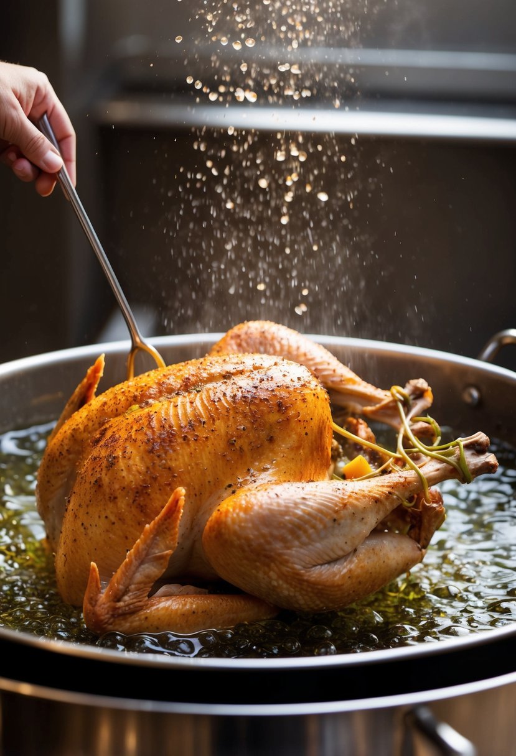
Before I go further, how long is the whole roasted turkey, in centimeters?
about 41cm

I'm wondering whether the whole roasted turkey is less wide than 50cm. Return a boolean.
true

